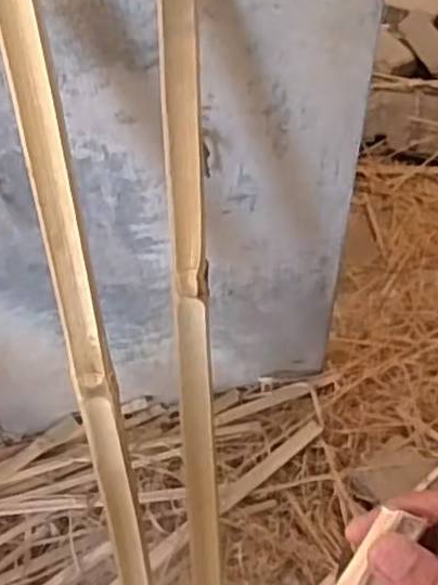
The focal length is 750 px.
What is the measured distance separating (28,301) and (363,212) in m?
0.791

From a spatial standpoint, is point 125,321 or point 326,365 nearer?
point 125,321

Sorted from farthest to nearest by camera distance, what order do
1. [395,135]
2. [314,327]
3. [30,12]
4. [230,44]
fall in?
[395,135] > [314,327] > [230,44] > [30,12]

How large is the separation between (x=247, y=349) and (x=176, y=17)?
0.560 m

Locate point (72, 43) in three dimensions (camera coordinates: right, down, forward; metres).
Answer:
(-0.135, -0.227, 0.693)

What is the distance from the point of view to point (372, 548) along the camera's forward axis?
1.009ft

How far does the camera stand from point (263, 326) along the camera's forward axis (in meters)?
1.065

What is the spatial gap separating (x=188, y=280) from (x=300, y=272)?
0.302m

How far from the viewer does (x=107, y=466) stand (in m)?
0.761

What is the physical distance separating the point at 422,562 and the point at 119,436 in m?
0.475

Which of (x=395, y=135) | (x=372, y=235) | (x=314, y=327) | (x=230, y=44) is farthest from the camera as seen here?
(x=395, y=135)

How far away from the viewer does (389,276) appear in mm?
1382

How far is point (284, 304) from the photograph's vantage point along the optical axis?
3.393 ft

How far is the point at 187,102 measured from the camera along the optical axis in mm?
673

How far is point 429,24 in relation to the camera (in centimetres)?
177.8

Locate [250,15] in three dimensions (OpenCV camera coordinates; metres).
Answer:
(0.029, -0.258, 0.718)

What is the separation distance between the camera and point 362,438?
43.14 inches

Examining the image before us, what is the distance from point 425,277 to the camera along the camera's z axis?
1.367 m

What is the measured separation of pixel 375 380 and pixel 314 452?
154 millimetres

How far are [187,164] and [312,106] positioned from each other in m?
0.193

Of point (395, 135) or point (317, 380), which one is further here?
point (395, 135)

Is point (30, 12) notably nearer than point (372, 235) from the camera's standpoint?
Yes

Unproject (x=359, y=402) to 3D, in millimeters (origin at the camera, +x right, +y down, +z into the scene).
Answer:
(210, 165, 1135)
